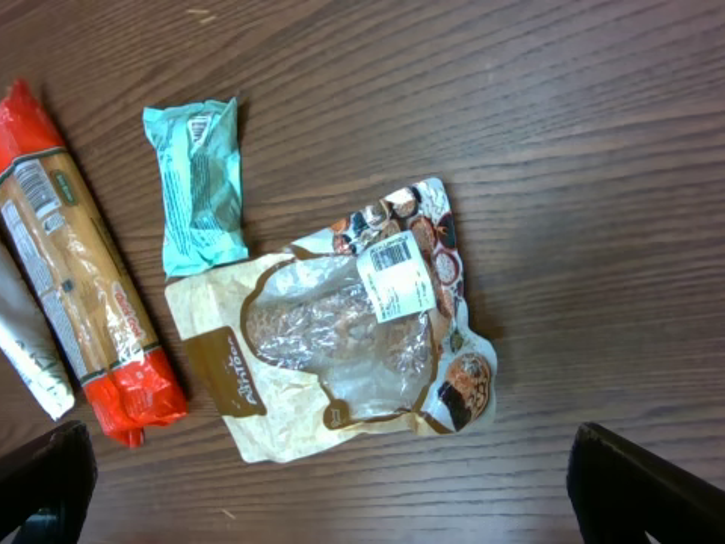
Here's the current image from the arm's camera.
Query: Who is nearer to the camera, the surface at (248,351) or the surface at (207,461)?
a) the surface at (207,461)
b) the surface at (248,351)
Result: b
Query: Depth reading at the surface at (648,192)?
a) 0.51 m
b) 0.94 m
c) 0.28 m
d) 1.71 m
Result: c
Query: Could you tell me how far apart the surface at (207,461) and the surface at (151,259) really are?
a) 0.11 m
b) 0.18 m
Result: b
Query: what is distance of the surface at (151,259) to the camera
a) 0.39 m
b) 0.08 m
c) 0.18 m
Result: a
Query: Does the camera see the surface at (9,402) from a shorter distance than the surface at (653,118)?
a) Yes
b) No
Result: b
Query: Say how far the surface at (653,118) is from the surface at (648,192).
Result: 0.04 m
